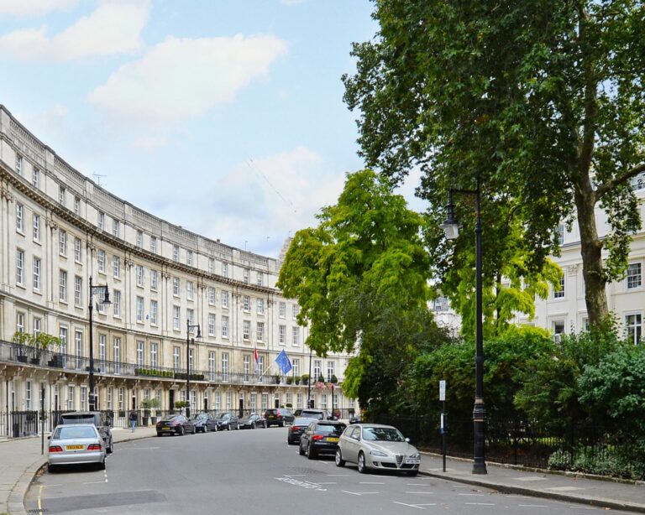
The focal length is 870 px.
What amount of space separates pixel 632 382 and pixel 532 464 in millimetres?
5606

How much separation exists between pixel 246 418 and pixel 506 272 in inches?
1470

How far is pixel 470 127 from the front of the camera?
2548 centimetres

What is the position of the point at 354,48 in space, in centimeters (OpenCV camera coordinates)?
(119, -774, 3203)

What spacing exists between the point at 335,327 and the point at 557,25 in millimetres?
24159

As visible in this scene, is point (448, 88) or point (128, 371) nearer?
point (448, 88)

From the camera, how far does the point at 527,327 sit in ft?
147

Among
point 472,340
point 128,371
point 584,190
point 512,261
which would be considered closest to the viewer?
point 584,190

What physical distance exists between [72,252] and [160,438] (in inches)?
641

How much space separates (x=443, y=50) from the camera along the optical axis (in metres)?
23.8

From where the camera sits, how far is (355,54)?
31.9 metres

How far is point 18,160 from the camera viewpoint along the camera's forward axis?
171 feet

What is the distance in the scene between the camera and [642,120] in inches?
1090

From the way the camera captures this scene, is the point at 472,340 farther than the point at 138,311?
No

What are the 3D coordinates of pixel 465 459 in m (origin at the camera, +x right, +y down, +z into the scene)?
(4.88, 6.88, 29.55)

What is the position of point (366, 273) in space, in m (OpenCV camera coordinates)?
(2.12, 0.75, 41.72)

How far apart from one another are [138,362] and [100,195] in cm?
1538

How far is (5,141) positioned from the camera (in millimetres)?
49094

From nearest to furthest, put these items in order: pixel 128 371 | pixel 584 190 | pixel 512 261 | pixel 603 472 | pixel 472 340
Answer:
pixel 603 472
pixel 584 190
pixel 472 340
pixel 512 261
pixel 128 371

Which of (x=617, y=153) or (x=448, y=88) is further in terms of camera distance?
(x=617, y=153)

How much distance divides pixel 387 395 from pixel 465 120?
1711 centimetres

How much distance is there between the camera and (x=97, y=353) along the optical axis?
6656cm

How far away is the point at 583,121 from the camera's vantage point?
84.1ft
